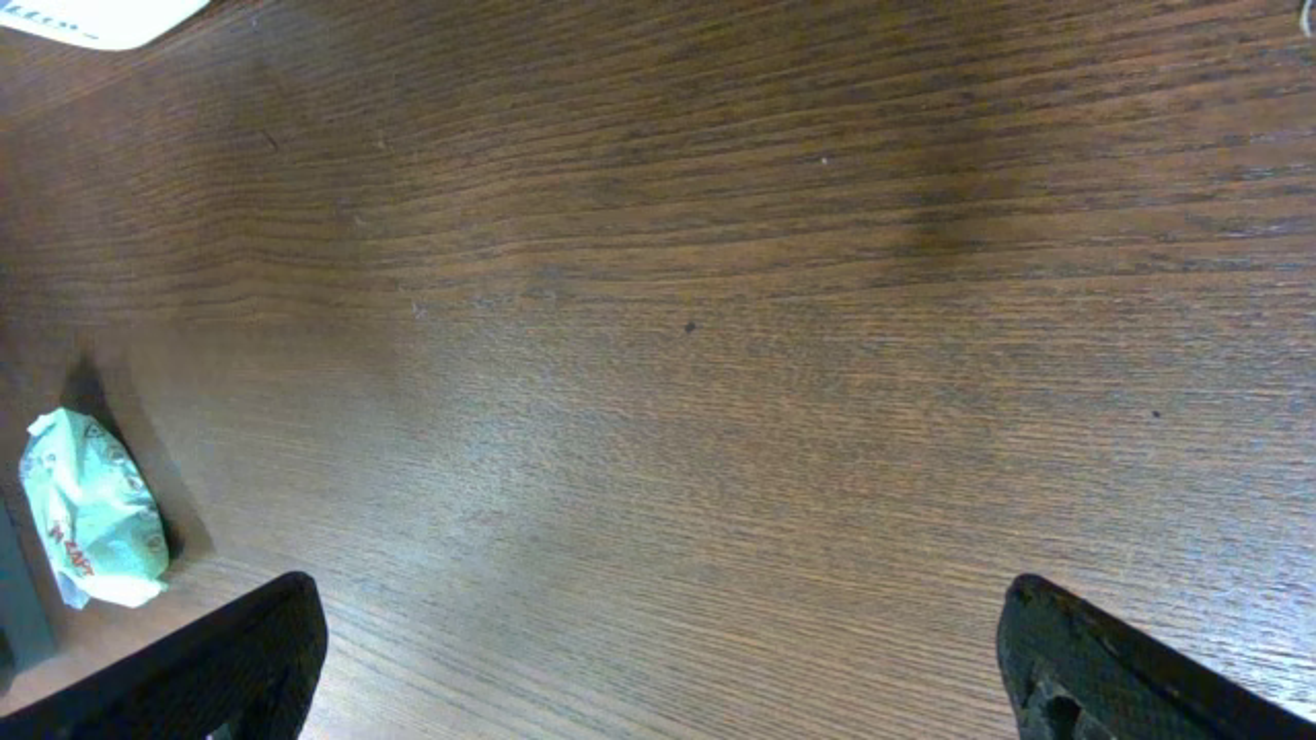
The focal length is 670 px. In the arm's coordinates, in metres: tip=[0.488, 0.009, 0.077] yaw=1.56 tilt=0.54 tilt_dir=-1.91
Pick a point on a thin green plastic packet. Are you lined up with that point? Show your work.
Thin green plastic packet: at (89, 496)
Spot straight below the gripper: (819, 434)
Offset right in the picture ≈ -0.388 m
Offset up in the picture ≈ -0.105 m
Picture right, in the arm's axes = (cos(yaw), sin(yaw)) = (cos(1.56), sin(1.56)) = (0.011, 1.000)
Picture up, in the arm's axes = (-sin(yaw), cos(yaw)) = (-1.000, 0.011)
Move = offset right · picture right + offset up · picture up = -0.388 · (0.011, 1.000) + (-0.105) · (-1.000, 0.011) = (0.101, -0.389) m
Target = tip + move = (0.488, 0.009) + (0.101, -0.389) = (0.589, -0.380) m
Length of the move = √(0.101² + (-0.389)²) = 0.402 m
Lined up (within 0.02 m)? 0.402 ≥ 0.02, so no
